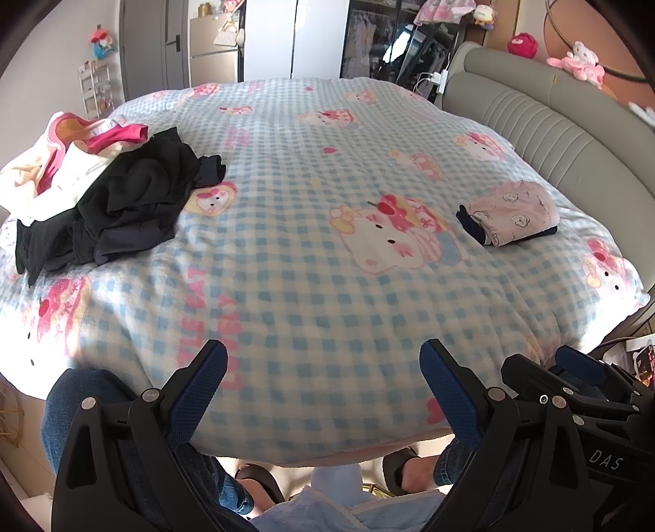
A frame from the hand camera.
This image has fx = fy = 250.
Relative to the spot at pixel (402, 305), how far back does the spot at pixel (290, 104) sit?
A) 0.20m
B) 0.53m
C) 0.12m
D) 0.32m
B
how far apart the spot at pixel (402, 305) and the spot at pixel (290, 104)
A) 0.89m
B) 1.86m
A
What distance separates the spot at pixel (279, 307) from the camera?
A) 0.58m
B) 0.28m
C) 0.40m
B
